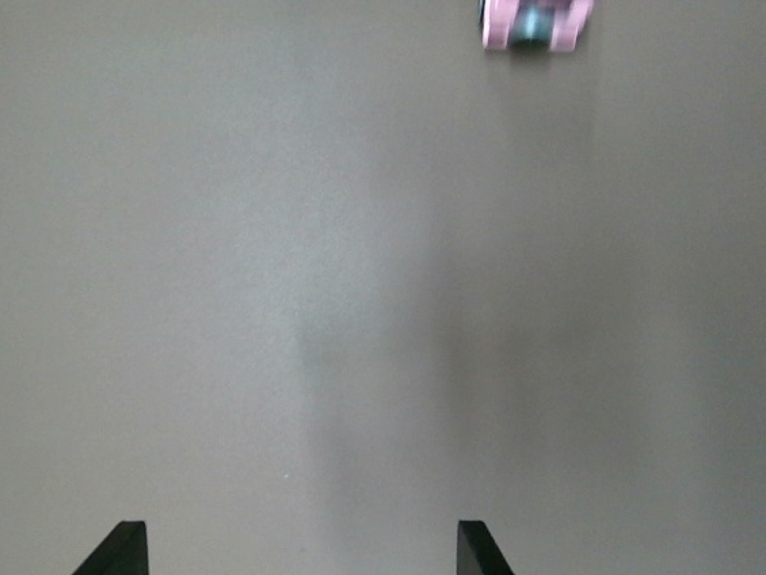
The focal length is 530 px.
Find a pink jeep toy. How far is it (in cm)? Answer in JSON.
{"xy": [551, 23], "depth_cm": 28.3}
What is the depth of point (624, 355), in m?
0.297
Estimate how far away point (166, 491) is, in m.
0.328
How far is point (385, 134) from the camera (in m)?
0.299
